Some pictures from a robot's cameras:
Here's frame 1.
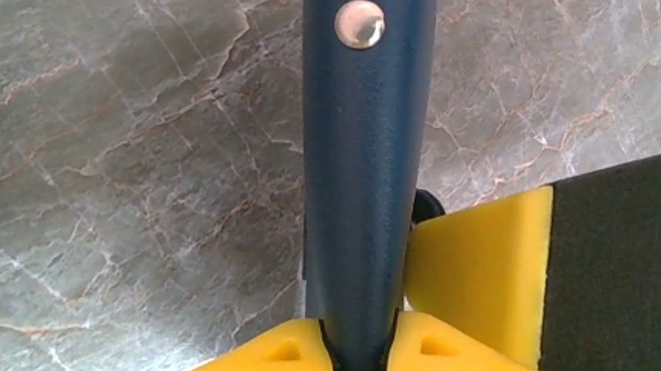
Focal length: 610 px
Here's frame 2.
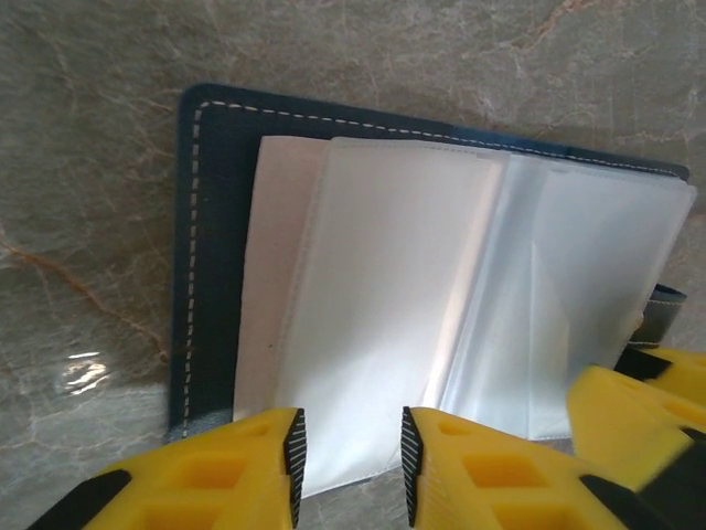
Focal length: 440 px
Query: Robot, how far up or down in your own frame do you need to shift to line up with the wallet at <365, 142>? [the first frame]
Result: 3.5 centimetres up
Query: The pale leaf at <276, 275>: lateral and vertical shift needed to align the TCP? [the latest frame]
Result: 1.7 centimetres left, 3.0 centimetres up
